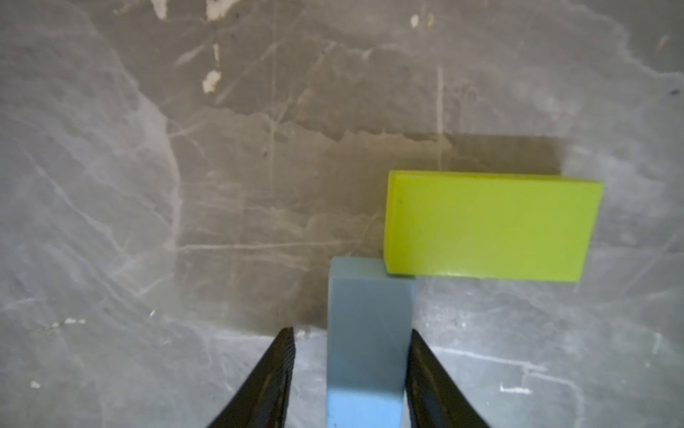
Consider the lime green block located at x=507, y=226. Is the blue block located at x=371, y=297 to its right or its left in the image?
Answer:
Left
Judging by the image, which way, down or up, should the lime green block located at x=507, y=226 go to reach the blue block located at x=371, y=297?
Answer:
Down
